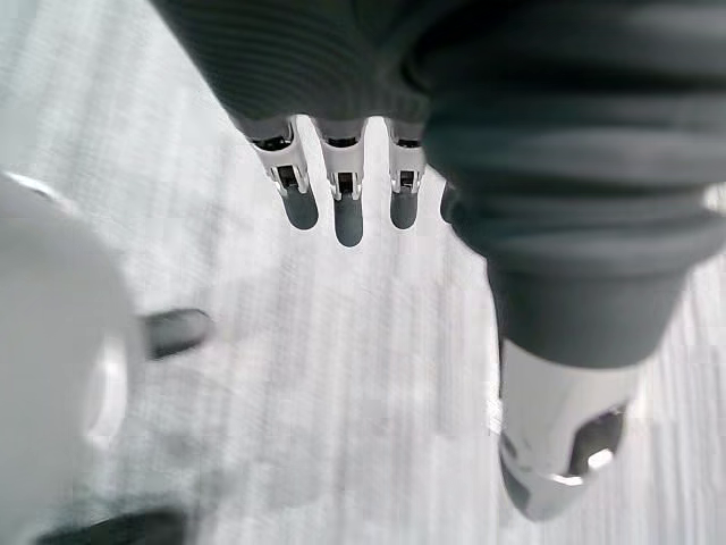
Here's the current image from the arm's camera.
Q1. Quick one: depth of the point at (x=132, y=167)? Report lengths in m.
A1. Approximately 0.520 m.

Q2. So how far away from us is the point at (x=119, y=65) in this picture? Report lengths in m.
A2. 0.537 m.

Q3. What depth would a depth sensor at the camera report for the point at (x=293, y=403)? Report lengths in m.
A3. Estimated at 0.561 m.

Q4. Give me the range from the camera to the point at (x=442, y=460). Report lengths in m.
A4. Approximately 0.639 m.

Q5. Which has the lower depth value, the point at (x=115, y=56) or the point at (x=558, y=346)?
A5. Closer: the point at (x=558, y=346)

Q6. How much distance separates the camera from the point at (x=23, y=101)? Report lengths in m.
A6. It's 0.485 m away.

